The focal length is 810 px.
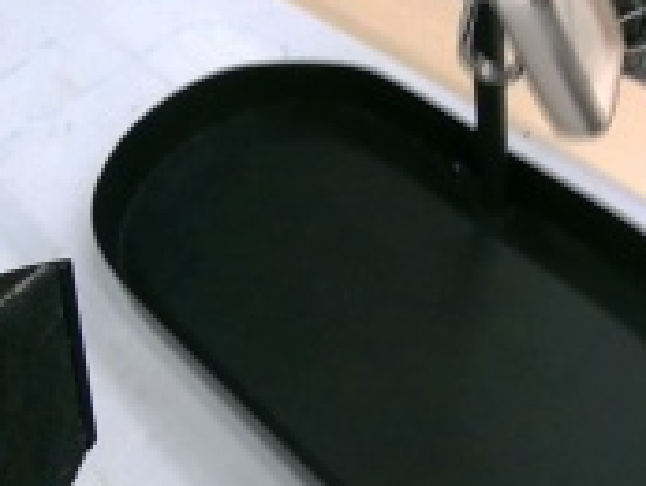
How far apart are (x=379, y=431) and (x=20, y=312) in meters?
0.233

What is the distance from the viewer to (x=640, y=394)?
291 millimetres

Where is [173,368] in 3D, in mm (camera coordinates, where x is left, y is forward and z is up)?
(60, 333, -51)

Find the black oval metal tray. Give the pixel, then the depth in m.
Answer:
(636, 371), 0.296 m

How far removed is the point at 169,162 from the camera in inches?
16.05

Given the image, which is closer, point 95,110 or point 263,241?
point 263,241

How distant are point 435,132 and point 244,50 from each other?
0.141m

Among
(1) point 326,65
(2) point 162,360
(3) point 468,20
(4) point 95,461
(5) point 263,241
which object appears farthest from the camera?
(1) point 326,65

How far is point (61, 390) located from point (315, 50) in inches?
15.07

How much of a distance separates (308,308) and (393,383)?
5.1 cm

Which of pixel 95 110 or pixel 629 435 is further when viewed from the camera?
pixel 95 110

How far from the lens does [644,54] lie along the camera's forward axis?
1.337 meters

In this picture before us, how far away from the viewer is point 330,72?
0.395m

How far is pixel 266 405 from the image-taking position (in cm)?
31.5

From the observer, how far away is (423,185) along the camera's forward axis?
37.2 cm

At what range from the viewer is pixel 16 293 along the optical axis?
8.1cm

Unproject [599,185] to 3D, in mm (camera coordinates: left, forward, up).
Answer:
(-130, 373, 27)

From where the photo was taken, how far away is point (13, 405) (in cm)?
8.0
